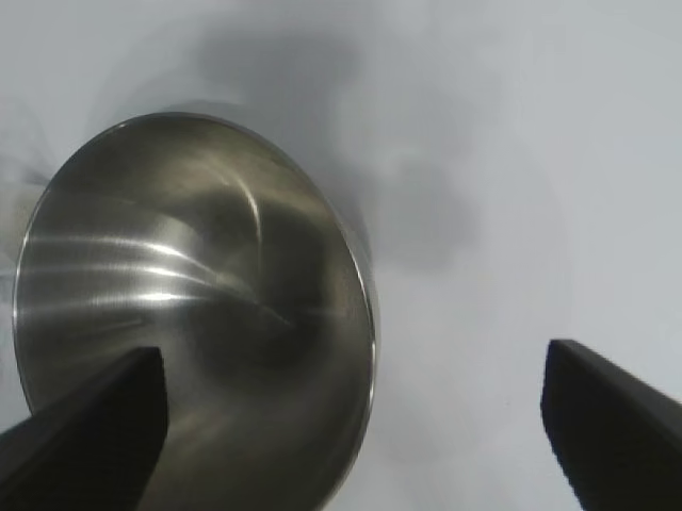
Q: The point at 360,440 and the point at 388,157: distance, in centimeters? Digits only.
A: 15.6
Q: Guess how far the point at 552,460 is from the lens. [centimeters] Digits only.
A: 27.1
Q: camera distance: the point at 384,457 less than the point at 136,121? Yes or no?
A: no
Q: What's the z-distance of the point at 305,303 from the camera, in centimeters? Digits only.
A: 30.2
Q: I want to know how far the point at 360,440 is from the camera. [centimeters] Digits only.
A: 20.5
